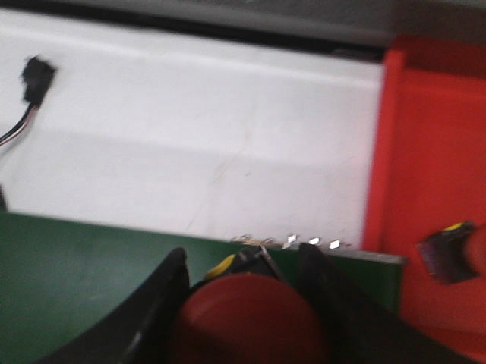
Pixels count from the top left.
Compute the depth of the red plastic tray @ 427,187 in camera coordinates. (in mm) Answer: 302
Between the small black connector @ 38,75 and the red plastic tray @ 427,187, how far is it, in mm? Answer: 334
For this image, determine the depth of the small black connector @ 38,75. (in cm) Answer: 31.4
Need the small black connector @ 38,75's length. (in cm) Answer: 3.6
